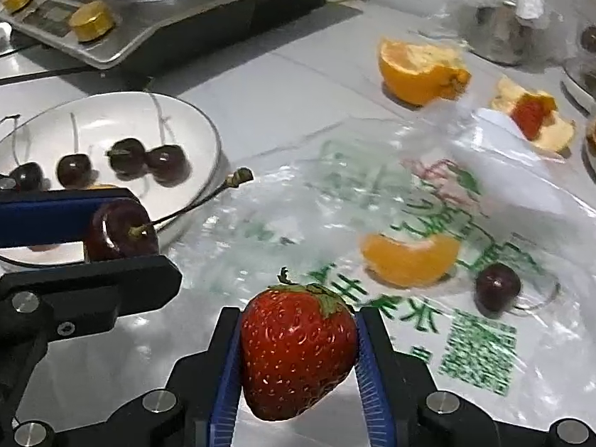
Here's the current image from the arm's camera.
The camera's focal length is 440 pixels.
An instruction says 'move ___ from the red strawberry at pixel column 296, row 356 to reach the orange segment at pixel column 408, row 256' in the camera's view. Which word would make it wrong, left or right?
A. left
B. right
A
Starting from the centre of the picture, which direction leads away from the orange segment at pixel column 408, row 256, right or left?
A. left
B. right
A
